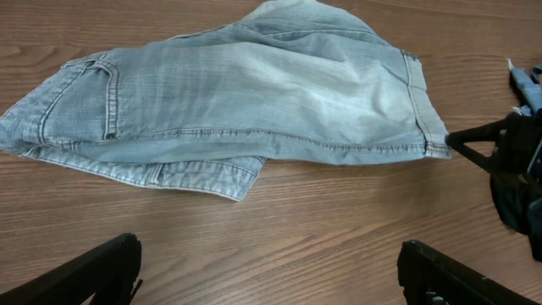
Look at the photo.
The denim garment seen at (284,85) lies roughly 27.7 centimeters from the fingertips.
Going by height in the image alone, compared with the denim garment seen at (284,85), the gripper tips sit lower.
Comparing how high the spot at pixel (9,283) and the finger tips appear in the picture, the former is lower.
